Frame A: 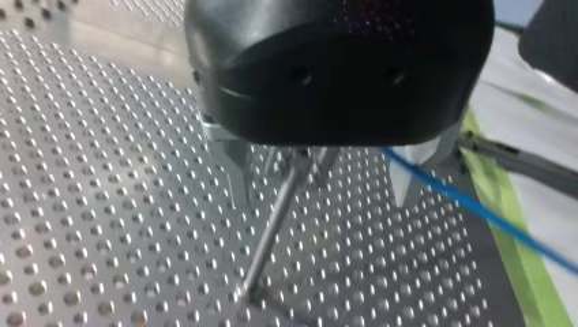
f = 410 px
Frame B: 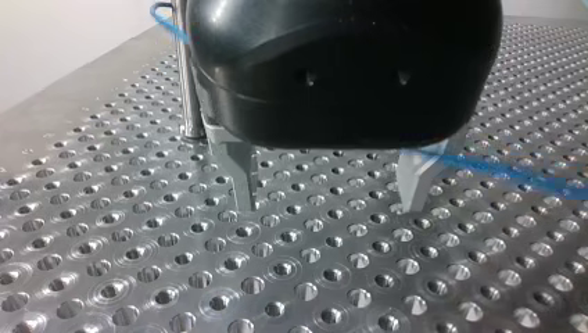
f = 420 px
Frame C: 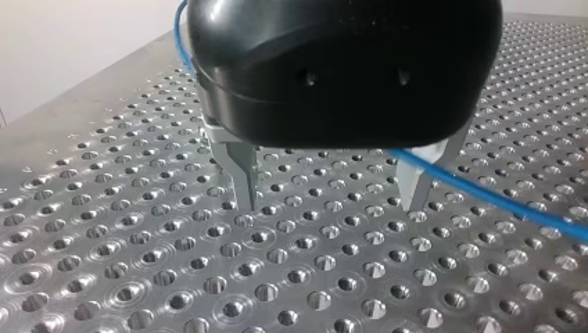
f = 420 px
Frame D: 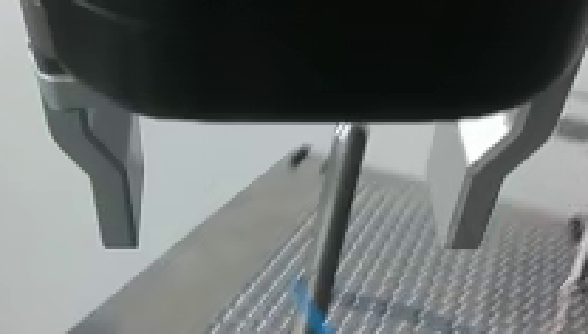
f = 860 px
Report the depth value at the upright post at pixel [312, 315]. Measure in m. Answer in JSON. {"estimate_m": 0.310}
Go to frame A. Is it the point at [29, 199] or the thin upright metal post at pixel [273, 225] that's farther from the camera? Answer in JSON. {"estimate": "point at [29, 199]"}
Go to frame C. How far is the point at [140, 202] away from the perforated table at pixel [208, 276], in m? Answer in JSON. {"estimate_m": 0.064}
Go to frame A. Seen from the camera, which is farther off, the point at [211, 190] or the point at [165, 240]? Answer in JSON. {"estimate": "point at [211, 190]"}
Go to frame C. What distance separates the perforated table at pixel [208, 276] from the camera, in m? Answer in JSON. {"estimate_m": 0.165}
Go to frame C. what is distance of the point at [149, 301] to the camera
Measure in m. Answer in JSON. {"estimate_m": 0.154}
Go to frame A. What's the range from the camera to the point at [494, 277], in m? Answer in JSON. {"estimate_m": 0.368}
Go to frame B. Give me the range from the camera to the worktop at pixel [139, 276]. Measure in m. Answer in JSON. {"estimate_m": 0.162}
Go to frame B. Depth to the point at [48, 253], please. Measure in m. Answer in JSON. {"estimate_m": 0.169}
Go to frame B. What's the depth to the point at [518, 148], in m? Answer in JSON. {"estimate_m": 0.269}
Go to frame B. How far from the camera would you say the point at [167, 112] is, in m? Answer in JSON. {"estimate_m": 0.294}
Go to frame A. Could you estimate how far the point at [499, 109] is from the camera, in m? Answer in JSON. {"estimate_m": 0.663}
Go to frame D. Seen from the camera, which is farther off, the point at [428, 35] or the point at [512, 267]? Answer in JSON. {"estimate": "point at [512, 267]"}
